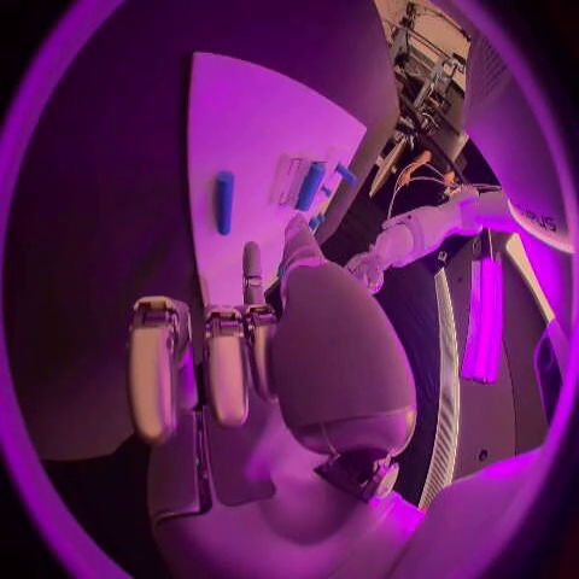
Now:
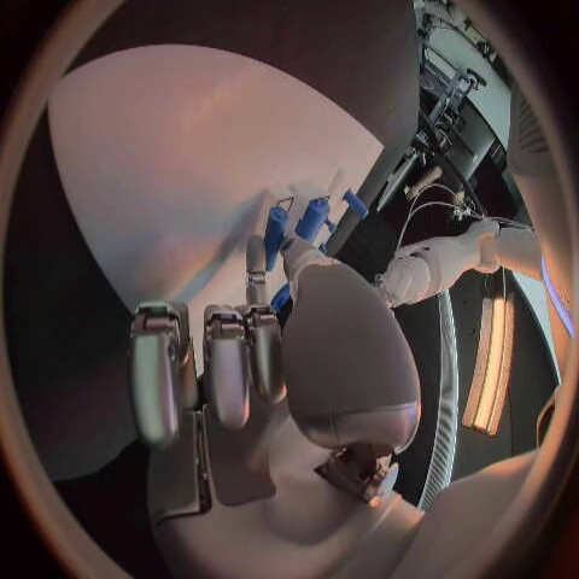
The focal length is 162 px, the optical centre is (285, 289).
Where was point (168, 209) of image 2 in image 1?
[233, 151]
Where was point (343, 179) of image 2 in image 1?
[334, 153]
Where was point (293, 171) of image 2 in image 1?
[300, 143]
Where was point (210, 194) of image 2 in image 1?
[255, 149]
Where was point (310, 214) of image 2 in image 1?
[313, 171]
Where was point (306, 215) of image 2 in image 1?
[310, 172]
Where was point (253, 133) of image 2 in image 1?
[280, 115]
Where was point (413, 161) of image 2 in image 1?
[402, 144]
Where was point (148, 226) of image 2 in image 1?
[221, 159]
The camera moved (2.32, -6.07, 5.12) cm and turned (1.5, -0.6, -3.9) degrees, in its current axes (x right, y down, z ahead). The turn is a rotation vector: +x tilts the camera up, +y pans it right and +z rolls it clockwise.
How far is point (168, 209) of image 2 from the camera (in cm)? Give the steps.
Match in image 1: (233, 151)
Lens distortion: too large to triangulate
Estimated depth ≈ 6.6 cm
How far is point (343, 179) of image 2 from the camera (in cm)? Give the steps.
Match in image 1: (334, 153)
Lens distortion: too large to triangulate
Estimated depth ≈ 19.7 cm
